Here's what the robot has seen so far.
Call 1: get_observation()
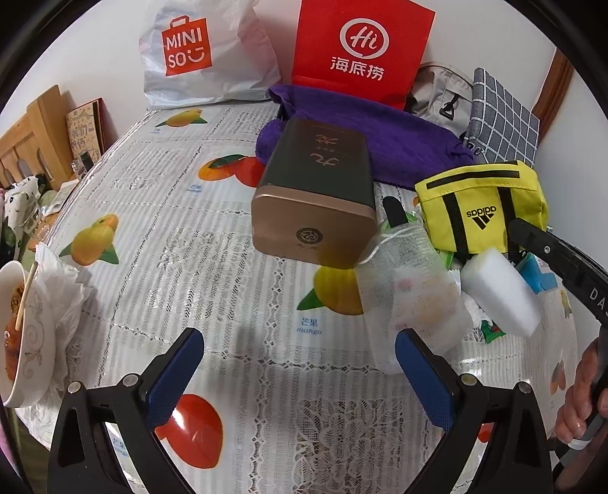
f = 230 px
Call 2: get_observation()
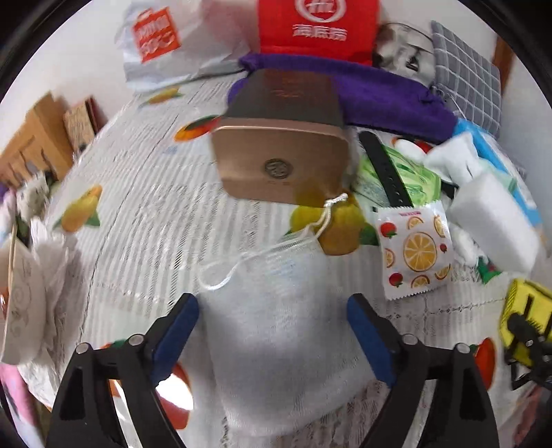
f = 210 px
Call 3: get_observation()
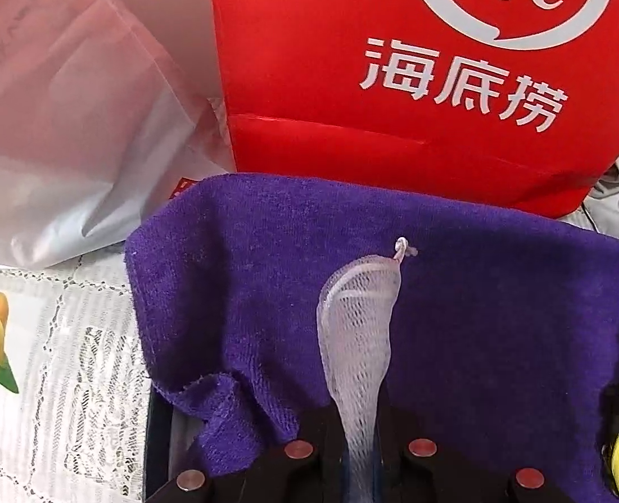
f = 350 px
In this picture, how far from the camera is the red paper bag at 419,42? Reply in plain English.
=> Depth: 11.8 cm.
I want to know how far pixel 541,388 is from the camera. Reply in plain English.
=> Looks like 14.1 cm.
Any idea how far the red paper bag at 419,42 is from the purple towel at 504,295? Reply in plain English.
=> Approximately 13.8 cm.
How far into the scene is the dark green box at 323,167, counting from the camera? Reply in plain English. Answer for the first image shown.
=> 15.1 cm from the camera.
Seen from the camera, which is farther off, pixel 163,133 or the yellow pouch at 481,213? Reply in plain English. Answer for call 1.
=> Pixel 163,133.
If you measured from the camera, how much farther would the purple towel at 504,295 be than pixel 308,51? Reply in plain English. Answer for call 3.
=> The purple towel at 504,295 sits 3.8 cm further back.
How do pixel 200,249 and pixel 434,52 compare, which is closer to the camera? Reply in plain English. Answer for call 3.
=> Looks like pixel 434,52.
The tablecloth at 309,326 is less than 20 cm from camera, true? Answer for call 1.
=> Yes.
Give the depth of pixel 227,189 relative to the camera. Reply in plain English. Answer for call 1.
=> Around 21.5 cm.
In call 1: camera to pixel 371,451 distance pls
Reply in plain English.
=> I'd estimate 11.6 cm.
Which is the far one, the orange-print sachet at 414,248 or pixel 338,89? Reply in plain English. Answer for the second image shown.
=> My answer is pixel 338,89.
